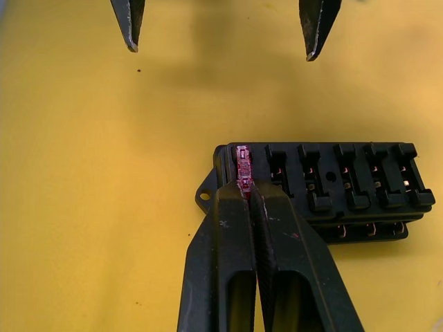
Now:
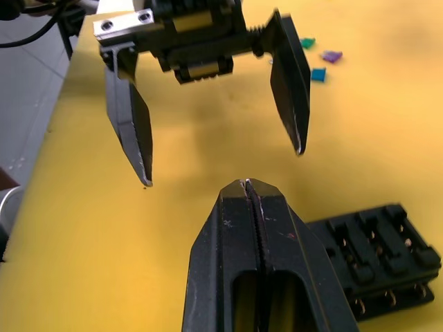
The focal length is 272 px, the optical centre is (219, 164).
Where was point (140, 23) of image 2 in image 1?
out of view
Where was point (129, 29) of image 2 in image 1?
out of view
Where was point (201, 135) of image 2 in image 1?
[200, 20]
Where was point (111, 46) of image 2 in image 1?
out of view
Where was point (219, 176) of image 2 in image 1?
[213, 71]
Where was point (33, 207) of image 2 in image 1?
out of view
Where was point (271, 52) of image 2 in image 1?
out of view
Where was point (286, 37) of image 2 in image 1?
out of view
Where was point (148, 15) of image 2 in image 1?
out of view
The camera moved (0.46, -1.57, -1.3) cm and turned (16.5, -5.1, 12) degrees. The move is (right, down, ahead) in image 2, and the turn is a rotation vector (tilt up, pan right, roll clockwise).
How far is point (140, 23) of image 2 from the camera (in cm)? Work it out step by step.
Match in image 1: out of view, so can't triangulate
Depth by eye ~ 13.6 cm
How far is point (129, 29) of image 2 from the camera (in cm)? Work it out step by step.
Match in image 1: out of view, so can't triangulate
Depth by eye ~ 13.6 cm
